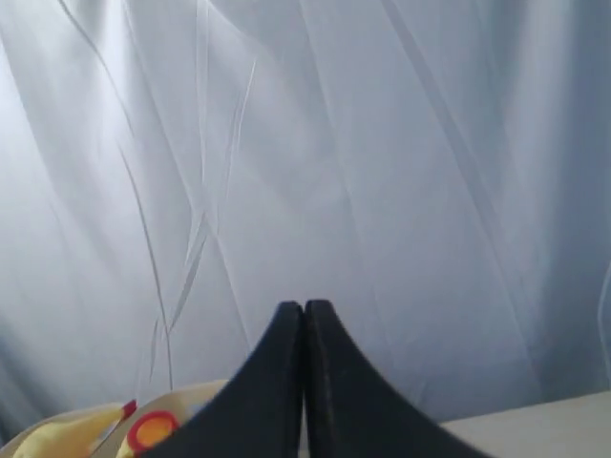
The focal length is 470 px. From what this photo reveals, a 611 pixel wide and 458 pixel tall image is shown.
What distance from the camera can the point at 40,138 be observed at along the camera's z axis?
2.878 feet

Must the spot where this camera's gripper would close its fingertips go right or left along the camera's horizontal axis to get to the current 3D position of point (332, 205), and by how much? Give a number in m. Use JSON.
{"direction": "right", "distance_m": 0.050}

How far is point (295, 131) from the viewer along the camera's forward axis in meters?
0.789

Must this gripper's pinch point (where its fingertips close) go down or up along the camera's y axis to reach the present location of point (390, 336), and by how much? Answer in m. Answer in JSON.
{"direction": "down", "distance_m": 0.190}

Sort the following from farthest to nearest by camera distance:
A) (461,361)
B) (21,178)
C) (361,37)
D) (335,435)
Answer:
(21,178), (461,361), (361,37), (335,435)

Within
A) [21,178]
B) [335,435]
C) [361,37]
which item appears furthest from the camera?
[21,178]

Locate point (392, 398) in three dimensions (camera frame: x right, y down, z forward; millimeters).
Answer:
(14, 30, 74)

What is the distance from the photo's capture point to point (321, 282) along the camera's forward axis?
2.698 feet

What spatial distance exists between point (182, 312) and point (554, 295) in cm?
64.1

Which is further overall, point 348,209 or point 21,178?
point 21,178

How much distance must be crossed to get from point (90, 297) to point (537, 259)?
801 millimetres

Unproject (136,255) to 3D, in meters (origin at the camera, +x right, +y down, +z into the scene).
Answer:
(-0.307, 0.085, 0.868)

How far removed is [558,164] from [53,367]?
3.280ft

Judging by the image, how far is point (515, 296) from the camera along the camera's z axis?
0.783 m

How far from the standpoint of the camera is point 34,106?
2.856 ft

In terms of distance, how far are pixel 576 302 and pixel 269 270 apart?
1.667 ft

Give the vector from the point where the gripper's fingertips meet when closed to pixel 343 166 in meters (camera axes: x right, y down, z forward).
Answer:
(0.066, -0.103, 0.665)

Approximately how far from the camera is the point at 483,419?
69.7 centimetres

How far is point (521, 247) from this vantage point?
77.0cm

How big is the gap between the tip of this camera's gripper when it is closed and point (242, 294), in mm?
749

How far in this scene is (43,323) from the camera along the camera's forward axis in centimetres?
93.6

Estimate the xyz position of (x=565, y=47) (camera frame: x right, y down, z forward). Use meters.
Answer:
(0.387, -0.239, 0.702)

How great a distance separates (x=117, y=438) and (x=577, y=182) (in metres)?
0.767

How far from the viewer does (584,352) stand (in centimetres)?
77.9

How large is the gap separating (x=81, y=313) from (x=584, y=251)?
2.948ft

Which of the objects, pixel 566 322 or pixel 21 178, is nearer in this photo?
pixel 566 322

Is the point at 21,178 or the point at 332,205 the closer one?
the point at 332,205
